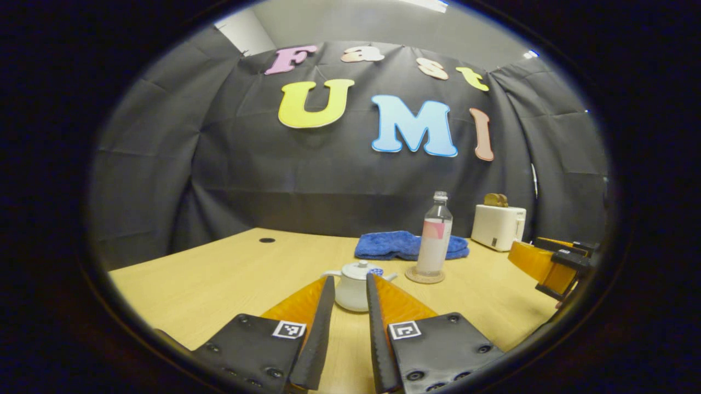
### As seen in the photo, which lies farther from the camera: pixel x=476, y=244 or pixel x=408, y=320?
Pixel x=476, y=244, I'd say.

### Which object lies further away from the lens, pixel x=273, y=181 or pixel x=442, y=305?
Pixel x=273, y=181 is the more distant one.

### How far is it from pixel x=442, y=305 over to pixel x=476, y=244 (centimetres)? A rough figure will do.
Approximately 48 cm.

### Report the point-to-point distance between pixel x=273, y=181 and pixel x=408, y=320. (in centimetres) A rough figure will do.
Close to 70 cm.

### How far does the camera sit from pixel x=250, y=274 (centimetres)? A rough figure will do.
Around 30 cm.

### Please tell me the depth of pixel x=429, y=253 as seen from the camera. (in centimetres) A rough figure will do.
I'd say 33 cm.

